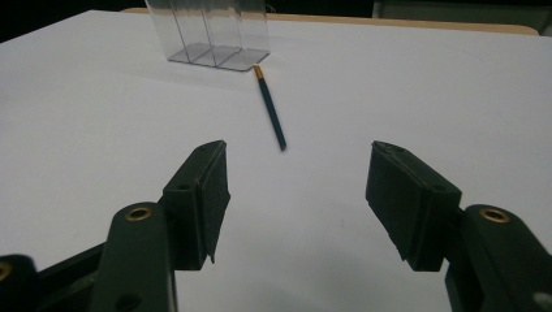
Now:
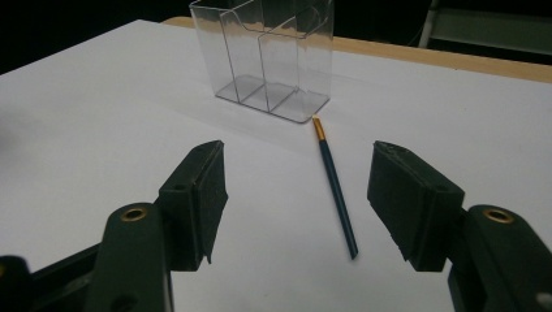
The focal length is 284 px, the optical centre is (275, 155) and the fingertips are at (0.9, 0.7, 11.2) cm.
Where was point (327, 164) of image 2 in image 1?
[265, 97]
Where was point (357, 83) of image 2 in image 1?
[294, 43]
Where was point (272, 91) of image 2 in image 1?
[219, 52]
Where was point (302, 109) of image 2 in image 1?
[244, 62]
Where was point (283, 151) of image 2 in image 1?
[228, 92]
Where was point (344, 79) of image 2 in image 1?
[281, 39]
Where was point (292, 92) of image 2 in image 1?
[235, 52]
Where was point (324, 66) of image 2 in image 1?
[262, 32]
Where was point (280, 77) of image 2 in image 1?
[225, 42]
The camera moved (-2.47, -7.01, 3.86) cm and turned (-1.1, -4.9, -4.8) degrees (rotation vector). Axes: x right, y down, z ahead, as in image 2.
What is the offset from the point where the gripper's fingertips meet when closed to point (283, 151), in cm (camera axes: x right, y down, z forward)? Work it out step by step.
In image 1: (228, 92)
Lens distortion: small
Without the rotation = (228, 92) rotated by (1.1, 4.9, 4.8) degrees = (258, 84)
Shift in y = 84 - 151 = -67 px
Pixels from centre = 84 - 155 = -71 px
Depth = (focal length * move down - pixels from centre * move ahead) / shift = (284 * (-7.01) - (-71) * 3.86) / (-67) = (-1990.84 - (-274.06)) / (-67) = -1716.78 / (-67) = 25.6 cm
Right of the camera = (x - centre x) * depth / focal length = (283 - 275) * 25.6 / 284 = 0.7 cm
Down from the camera = (y - centre y) * depth / focal length = (151 - 155) * 25.6 / 284 = -0.4 cm
From the fingertips = (right, down, depth) - fingertips = (0.7, -0.4, 25.6) - (0.9, 0.7, 11.2) = (-0.2, -1.1, 14.4) cm
Is that point where the fingertips would close? no
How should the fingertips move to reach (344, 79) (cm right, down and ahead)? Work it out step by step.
In image 1: (281, 39)
Lens distortion: small
Without the rotation = (281, 39) rotated by (1.1, 4.9, 4.8) degrees = (316, 34)
Shift in y = 34 - 79 = -45 px
Pixels from centre = 34 - 155 = -121 px
Depth = (focal length * move down - pixels from centre * move ahead) / shift = (284 * (-7.01) - (-121) * 3.86) / (-45) = (-1990.84 - (-467.06)) / (-45) = -1523.78 / (-45) = 33.9 cm
Right of the camera = (x - centre x) * depth / focal length = (344 - 275) * 33.9 / 284 = 8.2 cm
Down from the camera = (y - centre y) * depth / focal length = (79 - 155) * 33.9 / 284 = -9.1 cm
From the fingertips = (right, down, depth) - fingertips = (8.2, -9.1, 33.9) - (0.9, 0.7, 11.2) = (7.3, -9.8, 22.7) cm
Is that point where the fingertips would close? no
